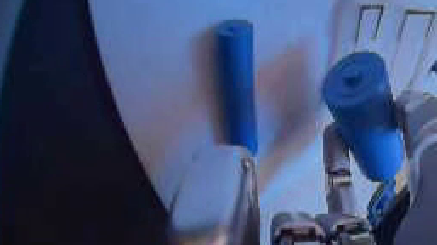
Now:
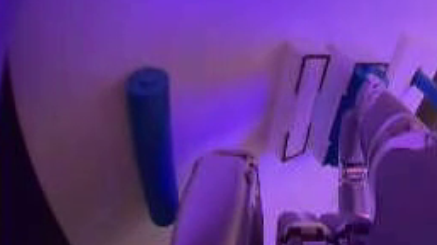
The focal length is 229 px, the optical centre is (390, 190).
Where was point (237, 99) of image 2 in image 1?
[305, 46]
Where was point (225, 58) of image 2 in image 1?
[295, 10]
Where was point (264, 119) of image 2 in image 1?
[328, 66]
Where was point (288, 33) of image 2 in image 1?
out of view
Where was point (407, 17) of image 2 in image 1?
out of view
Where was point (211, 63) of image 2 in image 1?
[284, 14]
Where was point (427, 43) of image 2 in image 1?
out of view
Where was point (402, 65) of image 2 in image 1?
out of view
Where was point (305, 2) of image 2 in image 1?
out of view
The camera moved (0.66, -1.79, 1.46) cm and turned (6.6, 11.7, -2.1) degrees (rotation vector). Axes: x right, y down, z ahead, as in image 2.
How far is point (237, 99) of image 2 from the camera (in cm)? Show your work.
In image 1: (305, 46)
Lens distortion: too large to triangulate
Estimated depth ≈ 9.3 cm
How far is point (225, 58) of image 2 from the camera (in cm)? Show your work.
In image 1: (295, 10)
Lens distortion: too large to triangulate
Estimated depth ≈ 7.6 cm
